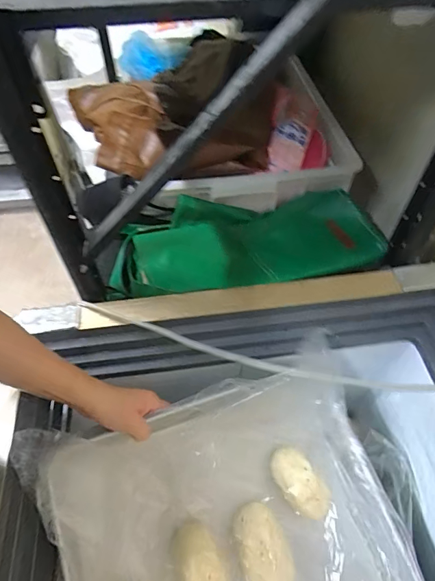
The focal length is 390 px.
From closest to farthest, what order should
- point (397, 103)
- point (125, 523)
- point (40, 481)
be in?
point (40, 481) < point (125, 523) < point (397, 103)

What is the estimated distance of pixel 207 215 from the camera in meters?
0.675

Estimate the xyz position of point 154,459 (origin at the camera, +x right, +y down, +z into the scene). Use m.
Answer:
(-0.084, 0.224, 0.526)

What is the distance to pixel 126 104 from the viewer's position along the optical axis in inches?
28.47

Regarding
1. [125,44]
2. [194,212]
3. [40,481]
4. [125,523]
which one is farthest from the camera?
[125,44]

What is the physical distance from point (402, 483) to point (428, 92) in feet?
2.567

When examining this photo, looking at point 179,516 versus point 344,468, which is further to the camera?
point 344,468

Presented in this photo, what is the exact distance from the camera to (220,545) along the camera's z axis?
48.3 centimetres

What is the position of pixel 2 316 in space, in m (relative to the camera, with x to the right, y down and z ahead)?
(-0.242, 0.029, 0.438)

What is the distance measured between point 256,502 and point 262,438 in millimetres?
78

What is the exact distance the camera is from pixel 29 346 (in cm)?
44.4

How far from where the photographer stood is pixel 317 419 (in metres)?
0.609

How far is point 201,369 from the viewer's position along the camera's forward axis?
595 mm

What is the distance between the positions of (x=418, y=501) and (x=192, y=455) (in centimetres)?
39.5

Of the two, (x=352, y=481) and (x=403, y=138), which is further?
(x=403, y=138)

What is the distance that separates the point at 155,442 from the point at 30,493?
15.7 centimetres

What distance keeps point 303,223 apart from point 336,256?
0.271 feet

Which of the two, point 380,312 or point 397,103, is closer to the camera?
point 380,312

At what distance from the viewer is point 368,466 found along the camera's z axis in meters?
0.557

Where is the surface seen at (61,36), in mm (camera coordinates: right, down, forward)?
(-611, -999, 1498)

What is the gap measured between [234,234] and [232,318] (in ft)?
0.593

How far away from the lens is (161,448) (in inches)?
21.00

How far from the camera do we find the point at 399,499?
65.2 centimetres
